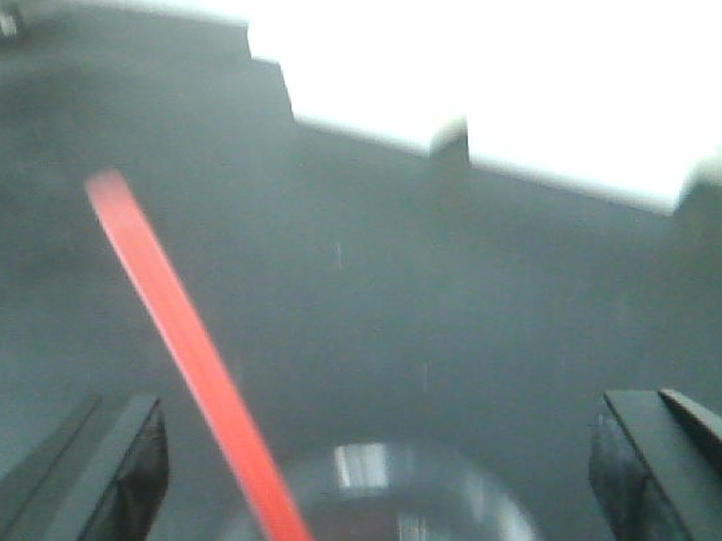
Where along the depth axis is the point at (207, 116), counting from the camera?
57.5 centimeters
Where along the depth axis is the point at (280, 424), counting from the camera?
26.5 centimeters
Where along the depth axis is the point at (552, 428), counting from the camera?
25.3 centimeters
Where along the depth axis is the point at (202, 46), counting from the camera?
73.5 centimeters
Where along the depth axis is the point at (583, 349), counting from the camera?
28.9 centimeters
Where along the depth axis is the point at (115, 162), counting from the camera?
49.0 centimeters
